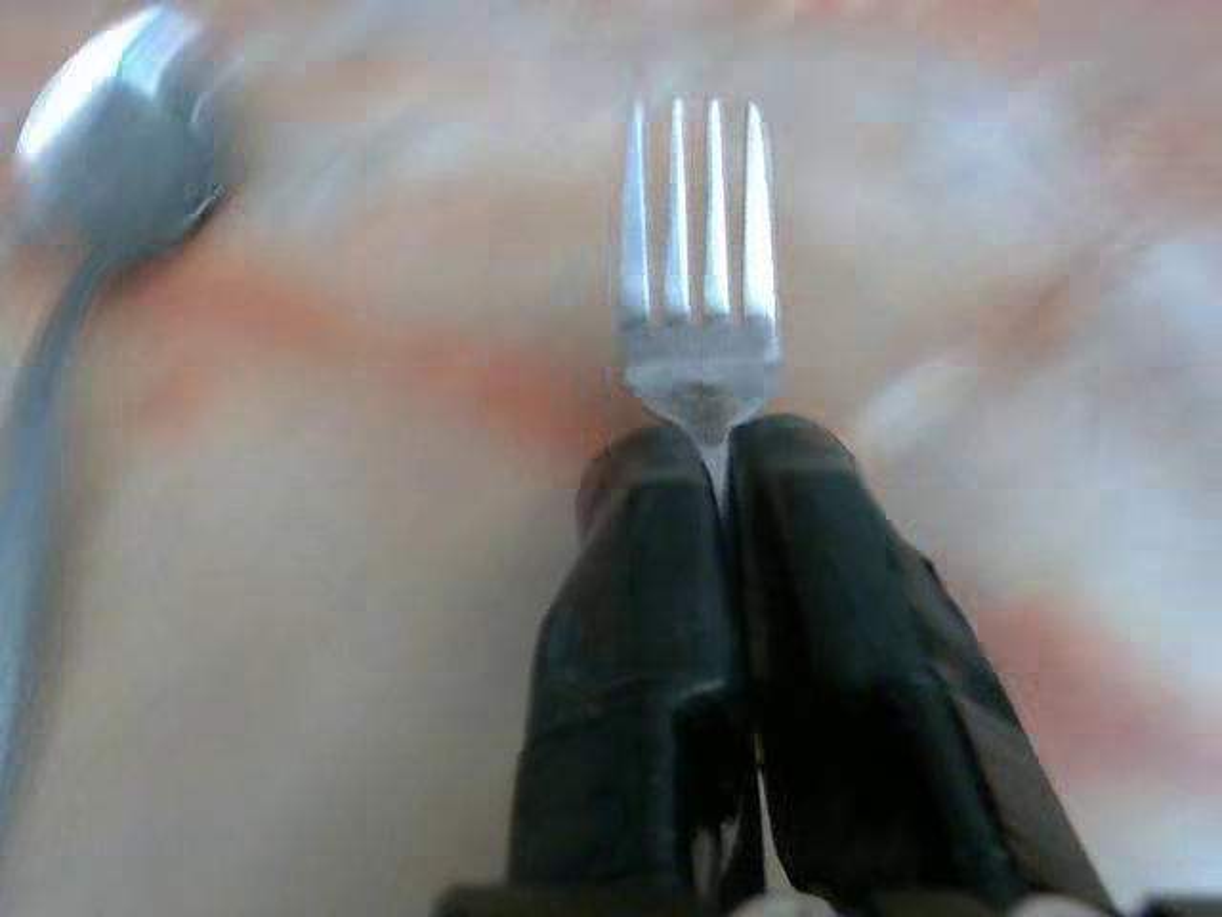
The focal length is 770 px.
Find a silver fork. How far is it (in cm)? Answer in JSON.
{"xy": [701, 362], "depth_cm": 11.5}
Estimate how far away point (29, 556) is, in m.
0.105
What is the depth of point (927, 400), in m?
0.122
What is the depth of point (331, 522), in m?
0.107
